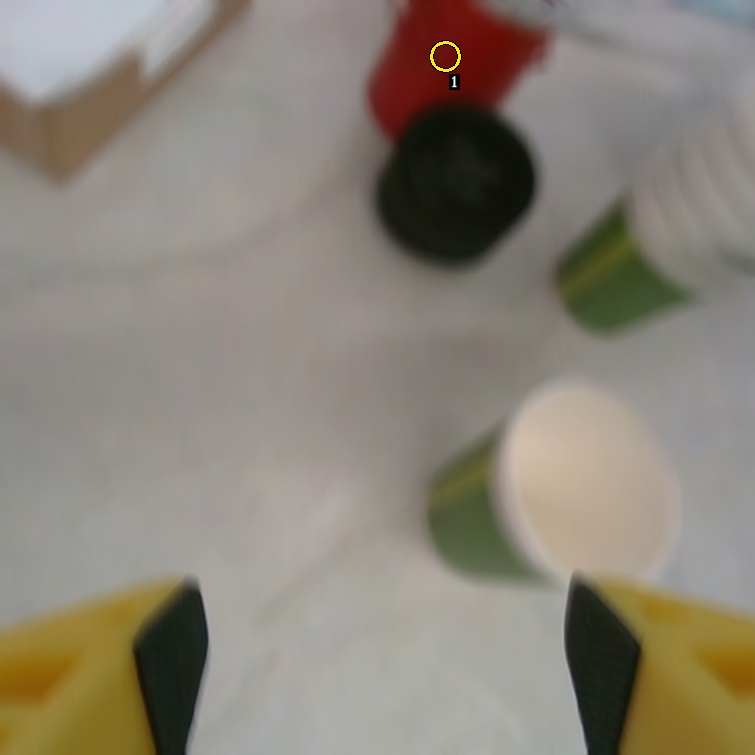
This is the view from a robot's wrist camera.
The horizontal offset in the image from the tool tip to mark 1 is 0.038 m right.
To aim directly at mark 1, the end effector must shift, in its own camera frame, up.
